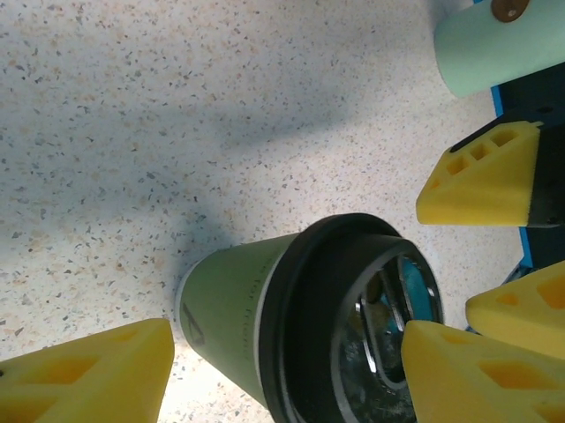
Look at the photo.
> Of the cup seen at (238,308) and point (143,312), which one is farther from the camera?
Point (143,312) is more distant.
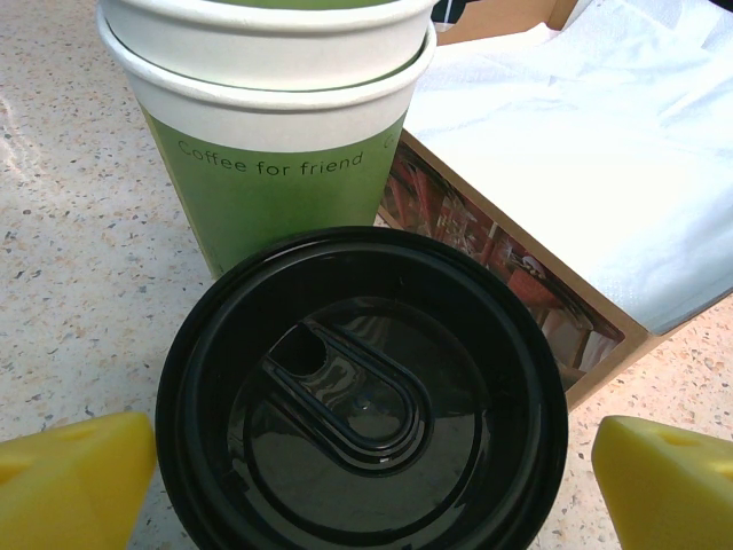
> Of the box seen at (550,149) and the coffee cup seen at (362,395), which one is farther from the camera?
The box is more distant.
